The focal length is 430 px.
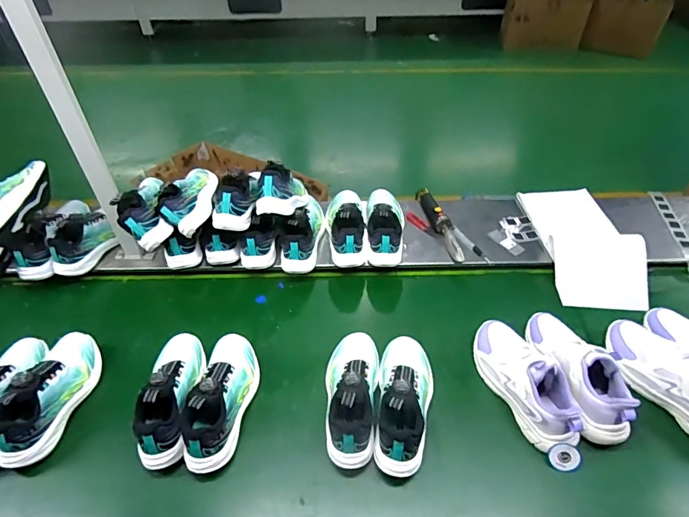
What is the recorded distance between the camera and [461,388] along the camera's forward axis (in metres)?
0.780

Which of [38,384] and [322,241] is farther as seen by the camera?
[322,241]

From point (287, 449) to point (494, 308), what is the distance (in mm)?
497

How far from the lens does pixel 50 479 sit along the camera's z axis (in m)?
0.709

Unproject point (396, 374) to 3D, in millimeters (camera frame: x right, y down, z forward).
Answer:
(88, 196, 725)

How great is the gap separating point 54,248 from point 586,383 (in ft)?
3.566

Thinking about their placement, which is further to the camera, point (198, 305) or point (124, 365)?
point (198, 305)

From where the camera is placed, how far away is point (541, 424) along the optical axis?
2.251 feet

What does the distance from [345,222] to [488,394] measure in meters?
0.452

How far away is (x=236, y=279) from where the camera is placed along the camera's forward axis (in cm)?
103.2

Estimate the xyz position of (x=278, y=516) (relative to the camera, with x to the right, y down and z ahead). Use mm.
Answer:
(-100, 390, 647)

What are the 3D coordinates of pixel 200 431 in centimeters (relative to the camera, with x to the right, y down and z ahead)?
(-22.2, 26.6, 66.0)

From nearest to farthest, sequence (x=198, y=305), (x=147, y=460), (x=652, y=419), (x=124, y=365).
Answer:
(x=147, y=460) → (x=652, y=419) → (x=124, y=365) → (x=198, y=305)

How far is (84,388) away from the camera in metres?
0.780

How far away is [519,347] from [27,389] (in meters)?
0.839

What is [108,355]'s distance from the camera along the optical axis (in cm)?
84.8

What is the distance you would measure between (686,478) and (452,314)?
1.580 ft

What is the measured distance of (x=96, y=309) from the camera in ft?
3.317

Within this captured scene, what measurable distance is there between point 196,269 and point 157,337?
0.564ft

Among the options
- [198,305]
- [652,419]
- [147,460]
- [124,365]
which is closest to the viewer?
[147,460]

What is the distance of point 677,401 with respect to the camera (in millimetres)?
718

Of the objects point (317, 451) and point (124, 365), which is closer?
point (317, 451)

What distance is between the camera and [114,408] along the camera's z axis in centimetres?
81.9
